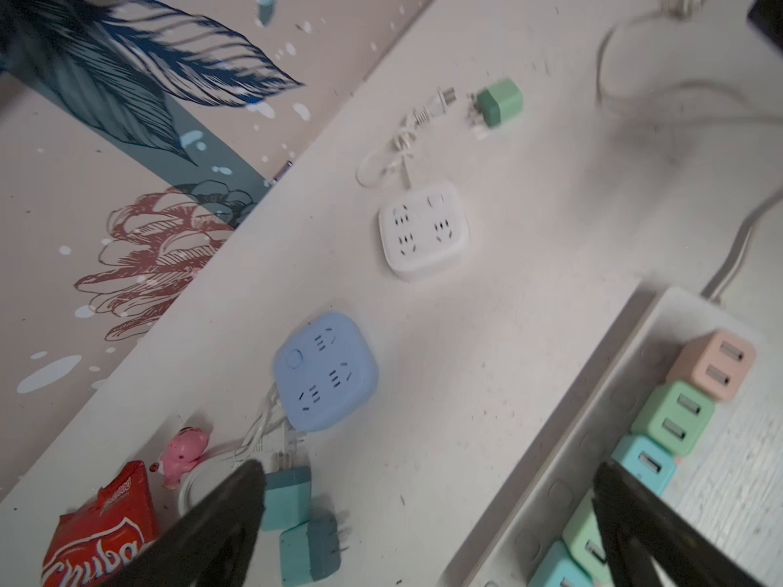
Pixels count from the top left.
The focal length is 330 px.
(1) Reading the photo as a north-up map, which of the white socket block seen at (425, 225) or the teal plug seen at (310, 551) would you reach first when walking in from its northern edge?
Solution: the white socket block
(2) With the camera turning rightward, would whatever is at the centre of the current view leave the shot earlier or later than the chips bag seen at (102, 534)?
Solution: later
